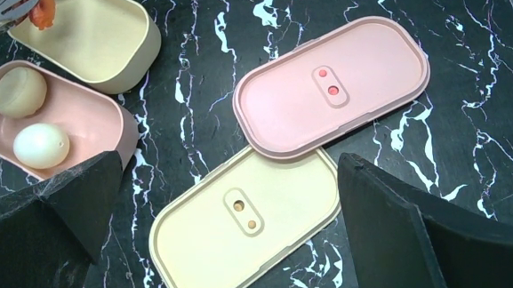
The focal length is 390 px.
**A graduated filter darkens the photo progressively toward its top edge. Which of the egg located at (42, 141) or the pink lid gets darkened more?**
the pink lid

**Which edge of the photo, left or right, is the pink lid farther from?**
left

**Ranked by vertical place in the image, with rank 1 nearest the top edge, which of the pink lid or the egg located at (42, 141) has the lower-numbered rank?**
the pink lid

**Suppose a toss meant for the egg located at (42, 141) hit the pink lid instead. Did it go wide to the left or right of the target, as seen by the camera?**
right

